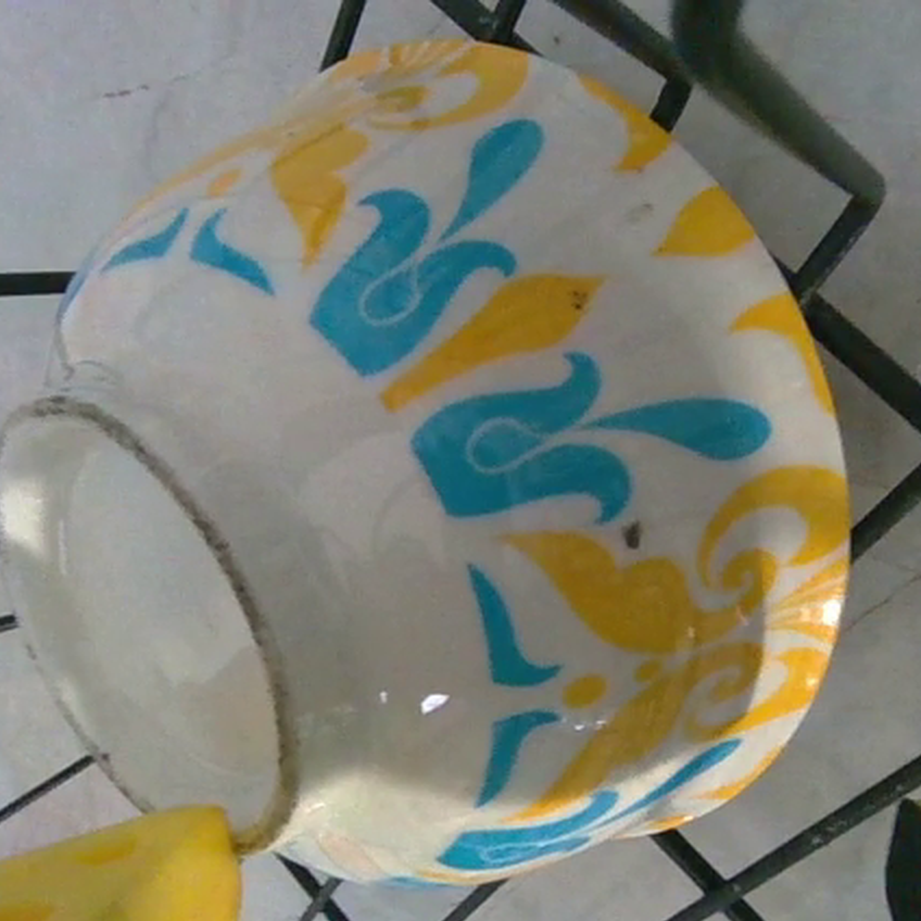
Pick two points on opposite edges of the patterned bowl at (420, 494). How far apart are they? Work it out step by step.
True size ≈ 9.5 cm
Edges: (85, 740), (774, 266)
Size in pixels = √((774 − 85)² + (740 − 266)²) = 836 px
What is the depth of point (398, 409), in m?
0.08
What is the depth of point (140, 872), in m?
0.07
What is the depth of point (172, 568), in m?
0.08
